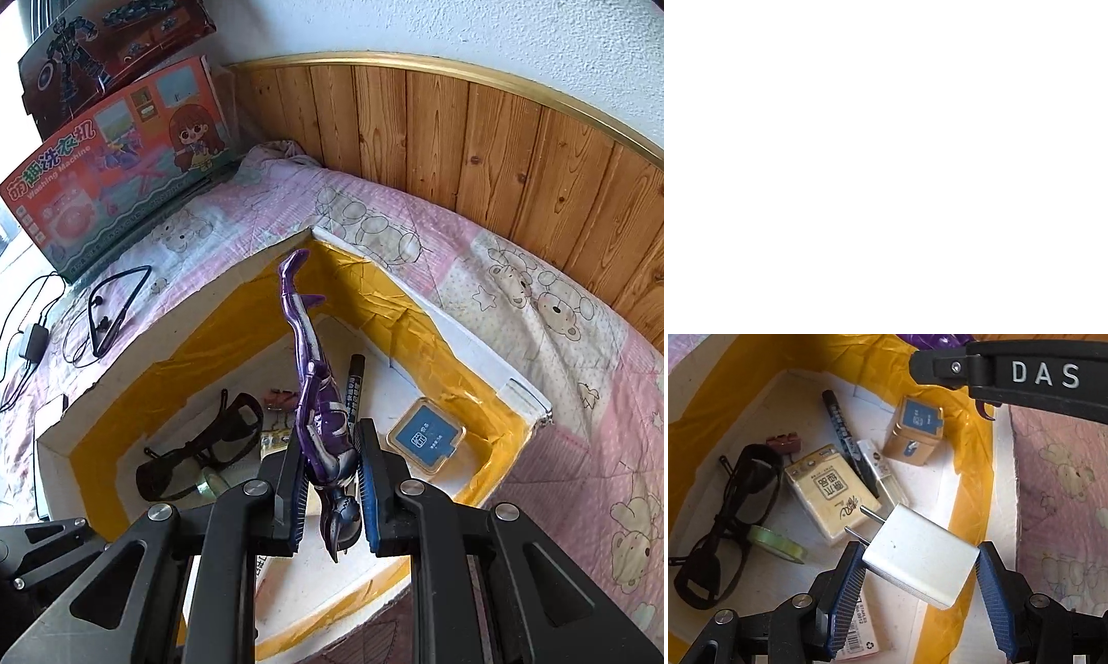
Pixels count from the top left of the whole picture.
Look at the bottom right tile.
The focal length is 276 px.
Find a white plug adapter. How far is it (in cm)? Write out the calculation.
Position in the image: (923, 561)
Edges: (877, 532), (964, 583)
Span in the image = sqrt((964 - 877)^2 + (583 - 532)^2) = 101 px
True span: about 4.2 cm
Distance = focal length * true span / span in the image = 276 * 4.2 / 101 = 11.5 cm
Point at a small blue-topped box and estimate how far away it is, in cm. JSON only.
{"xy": [916, 431], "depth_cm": 25.2}
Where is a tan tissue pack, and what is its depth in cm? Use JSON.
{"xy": [830, 489], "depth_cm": 21.6}
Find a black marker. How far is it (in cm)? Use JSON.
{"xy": [843, 431], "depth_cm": 26.3}
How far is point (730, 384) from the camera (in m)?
0.182
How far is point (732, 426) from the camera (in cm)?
21.2
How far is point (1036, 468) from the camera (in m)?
0.375
